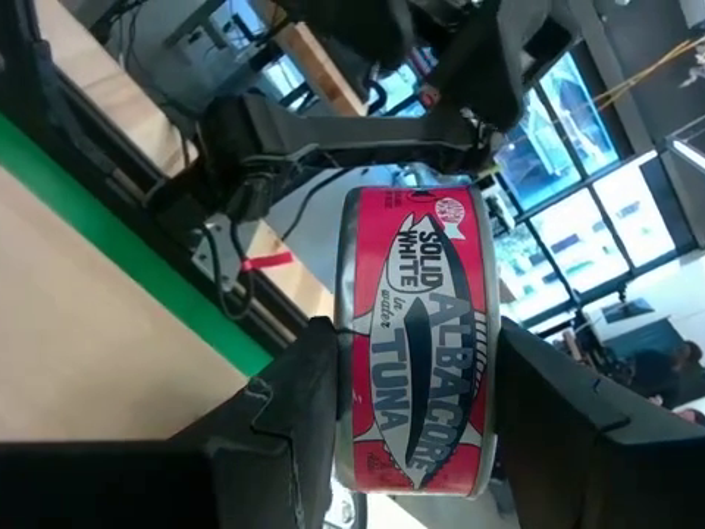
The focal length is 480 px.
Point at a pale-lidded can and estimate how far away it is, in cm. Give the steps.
Position in the image: (417, 279)
Edge pixels: (417, 190), (417, 492)
Apparent size = 492 - 190 = 302 px
Physical size ~ 6.7 cm
Distance = focal length * physical size / apparent size = 480 * 6.7 / 302 = 10.6 cm
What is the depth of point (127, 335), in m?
0.195
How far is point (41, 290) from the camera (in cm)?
17.4
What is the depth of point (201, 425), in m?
0.061
